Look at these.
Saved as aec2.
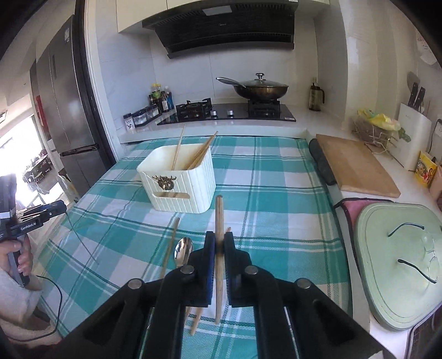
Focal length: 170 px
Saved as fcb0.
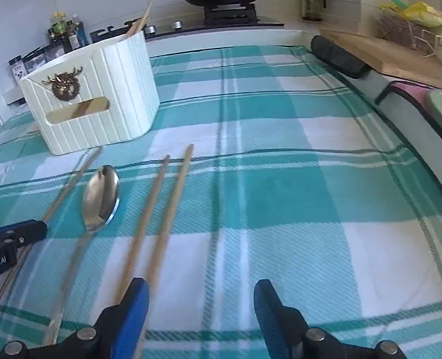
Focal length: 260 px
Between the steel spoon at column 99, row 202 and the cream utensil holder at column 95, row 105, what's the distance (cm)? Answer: Close to 13 cm.
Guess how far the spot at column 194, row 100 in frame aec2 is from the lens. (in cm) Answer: Roughly 119 cm from the viewpoint.
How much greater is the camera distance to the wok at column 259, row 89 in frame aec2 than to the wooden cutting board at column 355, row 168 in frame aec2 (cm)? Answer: 38 cm farther.
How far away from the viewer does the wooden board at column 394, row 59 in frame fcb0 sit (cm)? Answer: Close to 30 cm.
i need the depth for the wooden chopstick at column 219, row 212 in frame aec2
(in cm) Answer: I'd say 14 cm.
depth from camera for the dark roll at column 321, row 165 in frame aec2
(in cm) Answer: Close to 42 cm.
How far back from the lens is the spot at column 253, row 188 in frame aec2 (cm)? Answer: Looks like 45 cm.
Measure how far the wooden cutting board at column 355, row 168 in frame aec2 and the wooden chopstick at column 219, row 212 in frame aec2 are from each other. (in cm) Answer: 43 cm
